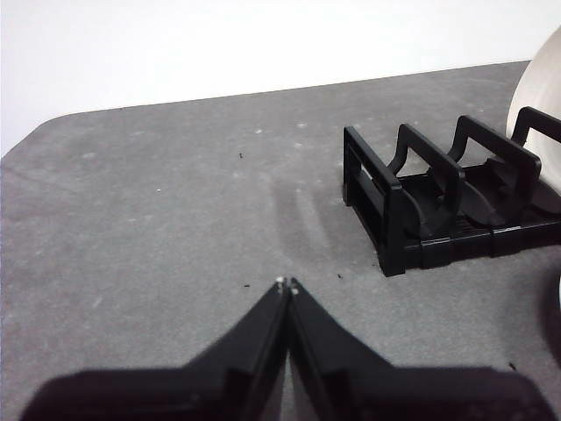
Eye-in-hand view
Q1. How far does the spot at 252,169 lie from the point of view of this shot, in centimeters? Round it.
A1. About 47 centimeters from the camera.

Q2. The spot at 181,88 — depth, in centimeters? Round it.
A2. The depth is 72 centimeters.

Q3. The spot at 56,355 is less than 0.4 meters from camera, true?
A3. yes

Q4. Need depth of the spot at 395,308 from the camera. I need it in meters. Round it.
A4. I'd say 0.28 meters.

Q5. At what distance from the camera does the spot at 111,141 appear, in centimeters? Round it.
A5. Approximately 58 centimeters.

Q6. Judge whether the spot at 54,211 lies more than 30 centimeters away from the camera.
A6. yes

